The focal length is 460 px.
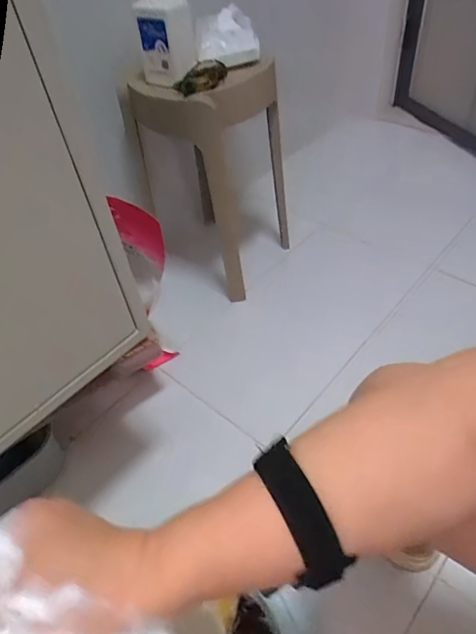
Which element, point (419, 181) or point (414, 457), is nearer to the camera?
point (414, 457)

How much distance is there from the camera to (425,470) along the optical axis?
23.2cm

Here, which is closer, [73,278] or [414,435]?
[414,435]

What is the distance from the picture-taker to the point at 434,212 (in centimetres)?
129.0

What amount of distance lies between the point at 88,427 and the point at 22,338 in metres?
0.352

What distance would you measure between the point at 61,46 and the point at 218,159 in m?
0.327

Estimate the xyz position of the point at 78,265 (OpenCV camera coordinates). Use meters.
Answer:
(-0.179, -0.057, 0.513)

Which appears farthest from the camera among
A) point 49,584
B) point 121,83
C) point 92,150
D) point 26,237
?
point 92,150

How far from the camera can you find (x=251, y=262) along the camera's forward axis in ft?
4.280

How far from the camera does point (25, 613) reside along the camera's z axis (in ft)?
0.710

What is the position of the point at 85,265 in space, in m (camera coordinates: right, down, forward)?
(-0.169, -0.057, 0.511)

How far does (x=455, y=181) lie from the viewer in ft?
4.036

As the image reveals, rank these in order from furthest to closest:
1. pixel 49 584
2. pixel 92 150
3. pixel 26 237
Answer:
pixel 92 150, pixel 26 237, pixel 49 584

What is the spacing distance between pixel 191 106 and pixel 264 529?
2.358ft

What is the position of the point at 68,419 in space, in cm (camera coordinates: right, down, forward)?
(-30.6, 18.5, 83.2)

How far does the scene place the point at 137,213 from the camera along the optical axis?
0.695m

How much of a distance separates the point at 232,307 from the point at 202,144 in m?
0.354

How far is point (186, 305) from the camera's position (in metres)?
1.005

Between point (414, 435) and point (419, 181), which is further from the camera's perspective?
point (419, 181)

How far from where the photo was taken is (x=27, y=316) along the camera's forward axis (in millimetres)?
541

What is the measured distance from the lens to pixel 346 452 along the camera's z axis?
24.2cm

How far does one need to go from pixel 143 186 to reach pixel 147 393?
0.458 metres

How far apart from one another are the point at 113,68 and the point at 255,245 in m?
0.563
